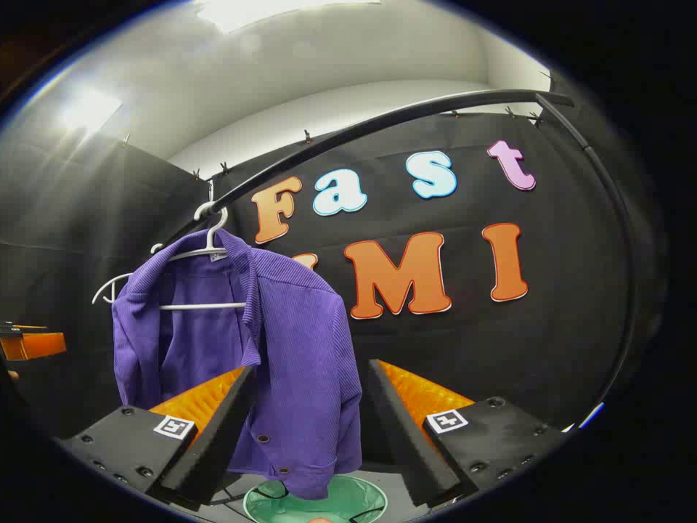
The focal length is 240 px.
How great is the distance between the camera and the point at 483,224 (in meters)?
0.824

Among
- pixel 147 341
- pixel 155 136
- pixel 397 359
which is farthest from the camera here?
pixel 155 136

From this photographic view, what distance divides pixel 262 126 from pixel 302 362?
2.011 metres

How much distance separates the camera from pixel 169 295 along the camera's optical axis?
0.299 metres

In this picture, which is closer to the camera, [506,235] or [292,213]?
[506,235]

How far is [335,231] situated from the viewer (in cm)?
92.0

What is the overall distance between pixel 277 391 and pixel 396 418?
276 mm

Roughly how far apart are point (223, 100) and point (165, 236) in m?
1.545

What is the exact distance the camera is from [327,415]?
27.5cm

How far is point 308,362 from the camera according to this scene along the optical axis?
0.299 metres

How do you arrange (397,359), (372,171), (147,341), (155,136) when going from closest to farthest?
(147,341)
(397,359)
(372,171)
(155,136)

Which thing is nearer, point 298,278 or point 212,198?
point 298,278

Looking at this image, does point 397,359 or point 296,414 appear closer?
point 296,414

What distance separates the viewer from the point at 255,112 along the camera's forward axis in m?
1.613

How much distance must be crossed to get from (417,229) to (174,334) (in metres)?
0.837

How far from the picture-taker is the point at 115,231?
1.763 feet

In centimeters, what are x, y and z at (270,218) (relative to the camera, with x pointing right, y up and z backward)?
(-35.0, 22.7, -100.3)

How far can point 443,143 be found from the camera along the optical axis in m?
0.943

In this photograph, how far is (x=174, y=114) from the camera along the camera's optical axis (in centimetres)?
116.0

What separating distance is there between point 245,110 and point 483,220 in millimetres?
2106

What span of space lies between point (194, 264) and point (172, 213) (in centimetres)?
78.4

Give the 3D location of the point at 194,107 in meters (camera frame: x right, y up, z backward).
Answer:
(-1.194, 1.517, -1.220)

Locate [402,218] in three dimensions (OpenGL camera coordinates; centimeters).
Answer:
(21.5, 18.9, -88.0)
